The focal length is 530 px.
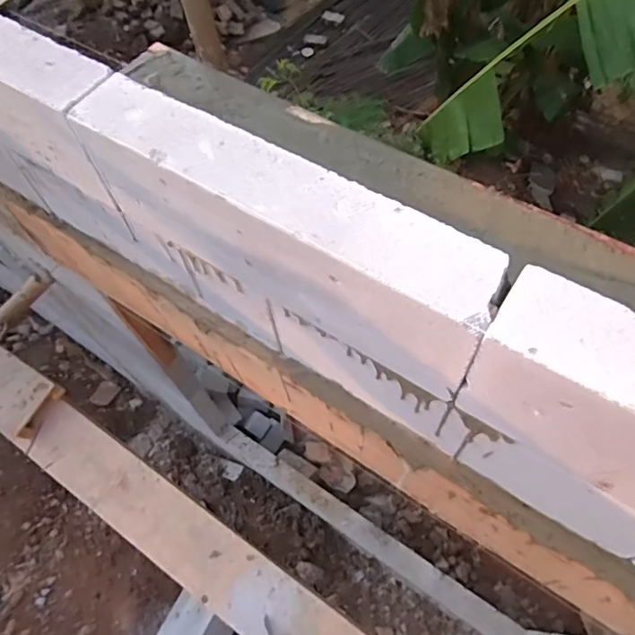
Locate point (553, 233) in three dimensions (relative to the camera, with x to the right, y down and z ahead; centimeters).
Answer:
(49.2, -17.4, 111.0)

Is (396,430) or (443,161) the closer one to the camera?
(396,430)

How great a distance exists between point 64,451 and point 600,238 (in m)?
1.493

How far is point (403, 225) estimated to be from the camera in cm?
58.3

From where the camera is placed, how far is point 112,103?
0.714 metres

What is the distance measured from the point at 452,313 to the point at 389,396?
29.2 cm

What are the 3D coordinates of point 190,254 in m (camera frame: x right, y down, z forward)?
(-0.203, -0.101, 0.851)

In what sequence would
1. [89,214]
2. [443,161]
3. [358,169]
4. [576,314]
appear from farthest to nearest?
[443,161], [358,169], [89,214], [576,314]

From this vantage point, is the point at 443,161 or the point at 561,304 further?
the point at 443,161

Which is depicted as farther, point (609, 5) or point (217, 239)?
point (609, 5)

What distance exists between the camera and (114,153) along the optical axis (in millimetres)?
708

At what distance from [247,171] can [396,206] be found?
187mm

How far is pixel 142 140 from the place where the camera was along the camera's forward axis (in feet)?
2.221

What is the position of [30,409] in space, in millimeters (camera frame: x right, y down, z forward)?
(-864, 276, 1604)

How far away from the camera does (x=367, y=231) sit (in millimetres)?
585

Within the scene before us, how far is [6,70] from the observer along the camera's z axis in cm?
75.8

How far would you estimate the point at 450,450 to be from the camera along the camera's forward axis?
0.814m

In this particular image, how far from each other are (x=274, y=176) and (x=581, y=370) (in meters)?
0.392

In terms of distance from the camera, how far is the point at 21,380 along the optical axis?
1.634 m

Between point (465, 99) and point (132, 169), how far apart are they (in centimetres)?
157.5

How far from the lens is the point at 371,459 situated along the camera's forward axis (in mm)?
1105

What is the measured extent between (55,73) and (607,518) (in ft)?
3.136

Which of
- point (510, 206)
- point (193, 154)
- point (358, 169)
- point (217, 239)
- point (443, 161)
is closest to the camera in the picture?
point (193, 154)
